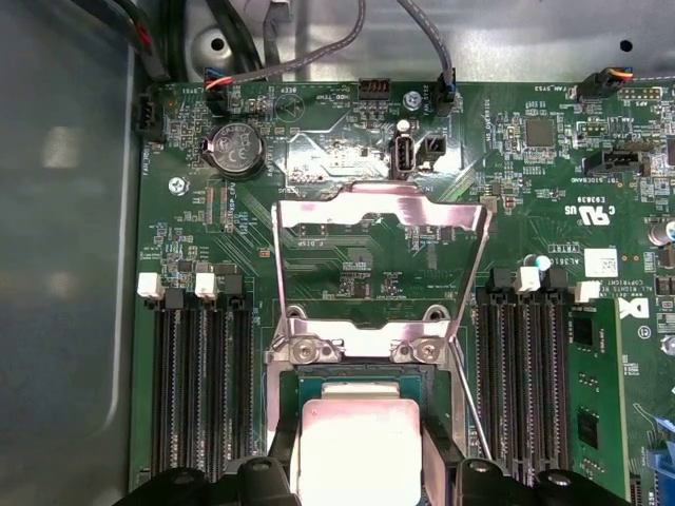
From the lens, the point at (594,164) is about sixteen centimetres away.
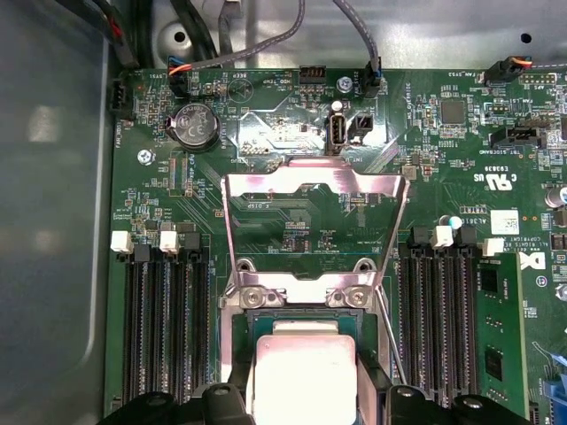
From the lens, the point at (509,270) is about thirteen centimetres away.
